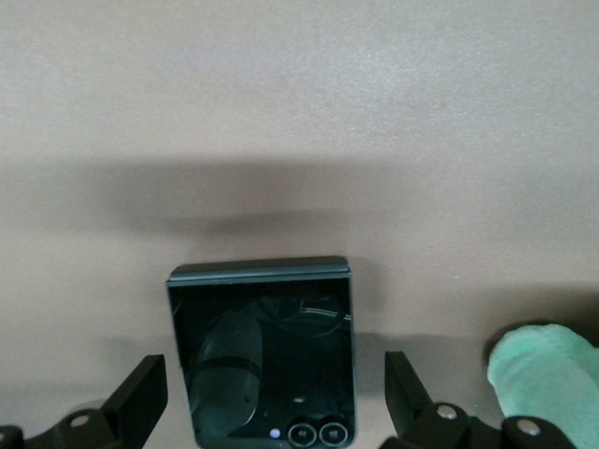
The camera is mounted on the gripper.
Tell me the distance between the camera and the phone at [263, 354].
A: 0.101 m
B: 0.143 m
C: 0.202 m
B
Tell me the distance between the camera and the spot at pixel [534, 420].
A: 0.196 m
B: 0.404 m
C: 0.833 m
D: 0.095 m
D
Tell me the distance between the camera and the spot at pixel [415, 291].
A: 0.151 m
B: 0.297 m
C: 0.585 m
A
